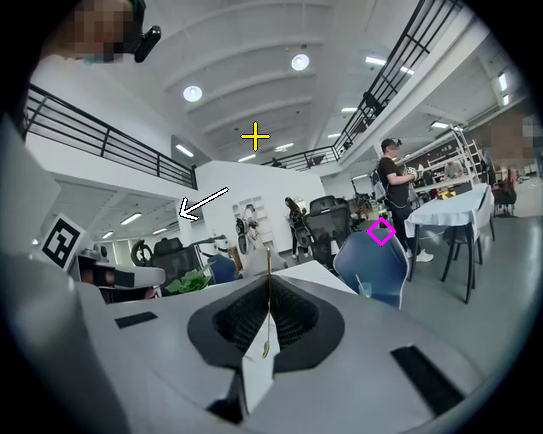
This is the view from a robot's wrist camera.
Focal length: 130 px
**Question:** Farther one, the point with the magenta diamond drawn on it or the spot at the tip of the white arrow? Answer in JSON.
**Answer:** {"estimate": "spot at the tip of the white arrow"}

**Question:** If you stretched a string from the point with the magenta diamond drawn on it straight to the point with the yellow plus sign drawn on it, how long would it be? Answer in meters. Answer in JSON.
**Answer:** {"estimate_m": 7.22}

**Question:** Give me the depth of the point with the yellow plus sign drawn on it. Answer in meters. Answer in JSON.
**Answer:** {"estimate_m": 6.21}

